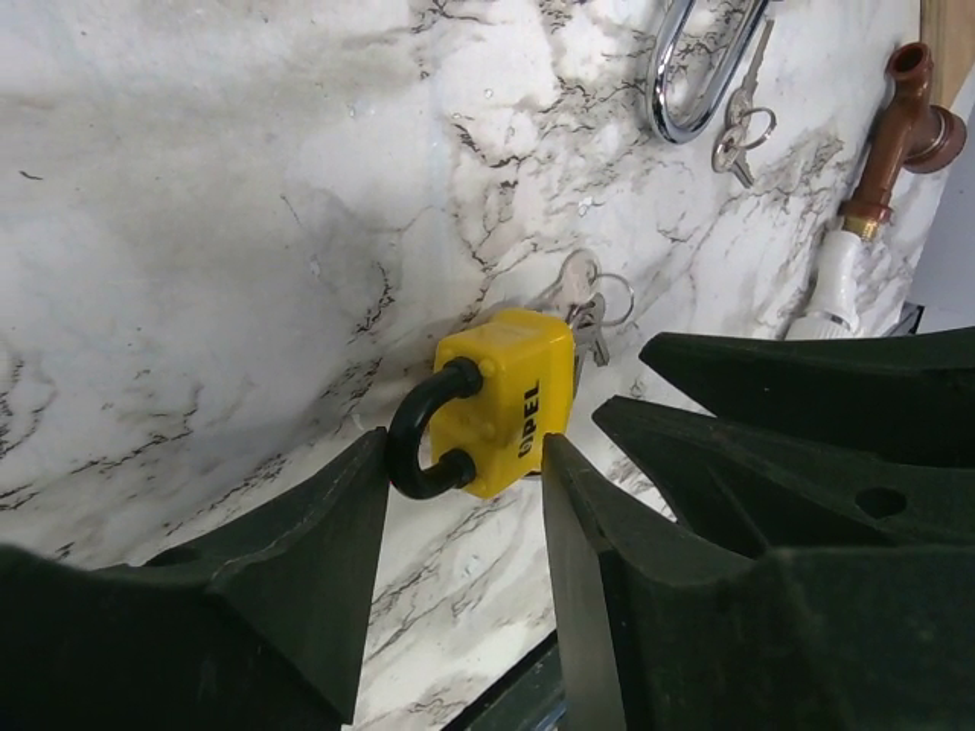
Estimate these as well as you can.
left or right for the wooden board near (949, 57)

right

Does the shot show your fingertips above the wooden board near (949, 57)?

no

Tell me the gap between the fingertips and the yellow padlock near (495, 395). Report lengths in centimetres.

1.6 cm

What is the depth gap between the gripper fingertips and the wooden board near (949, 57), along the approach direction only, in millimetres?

312 mm

